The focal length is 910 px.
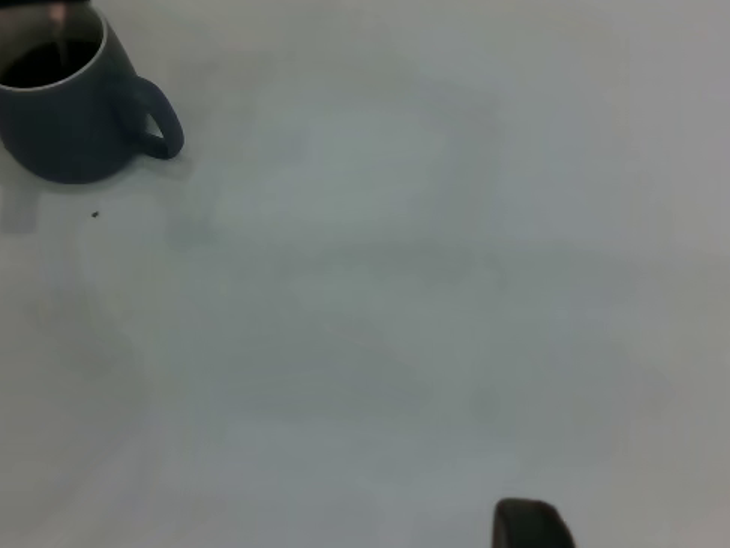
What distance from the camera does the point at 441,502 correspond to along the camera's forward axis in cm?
43.1

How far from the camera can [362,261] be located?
0.498 m

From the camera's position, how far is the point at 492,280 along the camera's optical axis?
0.493 meters

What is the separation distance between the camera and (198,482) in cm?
43.3

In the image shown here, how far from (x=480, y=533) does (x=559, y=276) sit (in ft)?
0.487

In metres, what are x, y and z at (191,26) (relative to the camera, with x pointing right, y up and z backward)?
(-0.111, 0.158, -0.585)

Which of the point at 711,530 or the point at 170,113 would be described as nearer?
the point at 711,530

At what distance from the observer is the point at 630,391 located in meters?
0.462

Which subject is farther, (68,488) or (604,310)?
(604,310)

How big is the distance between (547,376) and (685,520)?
91 mm

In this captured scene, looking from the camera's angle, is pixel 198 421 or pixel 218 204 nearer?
pixel 198 421

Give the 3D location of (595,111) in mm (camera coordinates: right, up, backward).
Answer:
(135, 96, -554)

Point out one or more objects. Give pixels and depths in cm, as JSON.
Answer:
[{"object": "cup", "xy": [71, 96], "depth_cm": 45.9}]

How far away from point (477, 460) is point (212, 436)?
0.130 metres

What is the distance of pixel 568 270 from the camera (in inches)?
19.58

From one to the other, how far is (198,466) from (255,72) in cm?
25.4

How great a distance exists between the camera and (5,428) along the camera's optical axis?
44.5cm

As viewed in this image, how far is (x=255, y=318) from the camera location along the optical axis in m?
0.479
